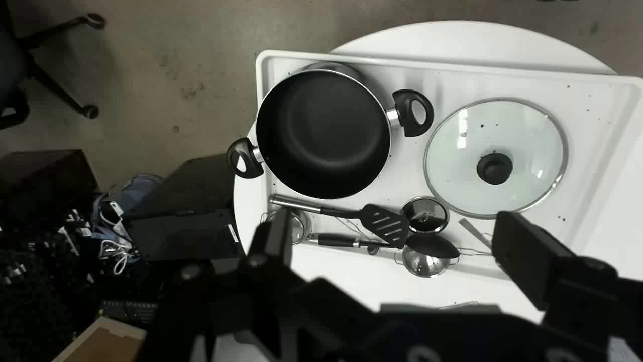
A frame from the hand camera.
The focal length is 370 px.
### Please compute the straight-line distance between the pot at (x=324, y=133) and pixel (x=340, y=269). Give it in cm. Roughly is fine.
~38 cm

### Q: distance between pixel (x=88, y=281) and the lid at (x=502, y=130), in cm? Roughly is fine.
~176 cm

### Pixel (x=143, y=219) from pixel (x=442, y=145), distance, in cm? Roughly is fine.
~115 cm

### Is the pot at (x=324, y=133) out past 30 cm from the camera? Yes or no?
yes

### In this image, which is closer: the lid at (x=502, y=130) or pixel (x=116, y=42)?
the lid at (x=502, y=130)

### Please report the distance between the lens and pixel (x=454, y=198). Give it in cm. Roughly is fine.
~77 cm

### Determine the distance from pixel (x=420, y=131) to pixel (x=116, y=42). Give it in cm. Roughly is fine.
~156 cm

